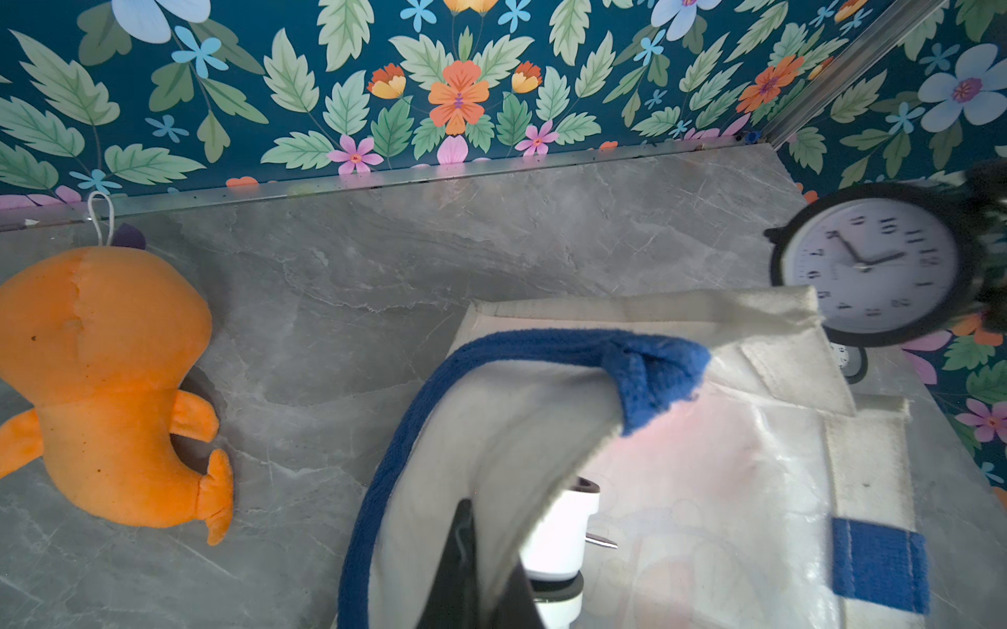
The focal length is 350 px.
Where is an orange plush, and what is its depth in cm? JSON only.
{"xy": [109, 380], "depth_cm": 24.1}
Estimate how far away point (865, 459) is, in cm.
18.7
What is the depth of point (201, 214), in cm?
37.3
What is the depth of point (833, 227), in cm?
23.8
